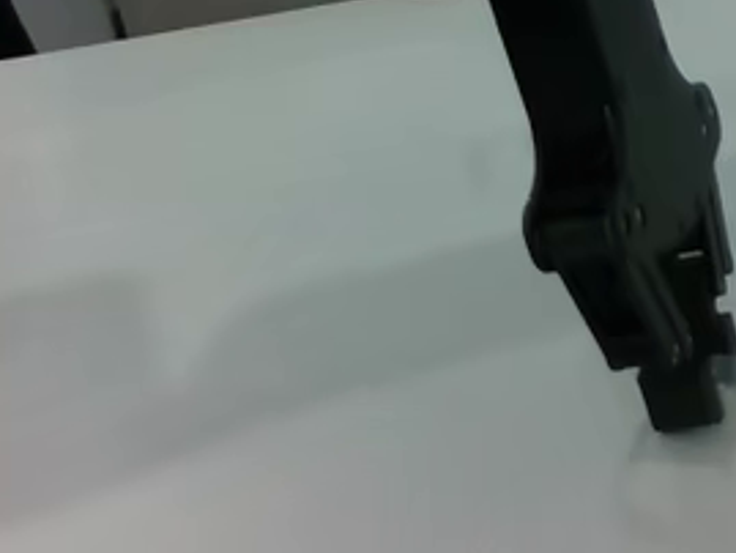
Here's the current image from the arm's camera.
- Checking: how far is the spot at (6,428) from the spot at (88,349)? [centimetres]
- around 4.2 centimetres
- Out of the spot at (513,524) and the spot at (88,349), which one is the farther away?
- the spot at (88,349)
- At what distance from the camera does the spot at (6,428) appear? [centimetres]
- around 51.4 centimetres
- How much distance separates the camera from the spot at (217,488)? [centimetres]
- around 47.3 centimetres
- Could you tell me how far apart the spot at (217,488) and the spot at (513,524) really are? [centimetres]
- around 8.7 centimetres
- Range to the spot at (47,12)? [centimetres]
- around 222.1 centimetres
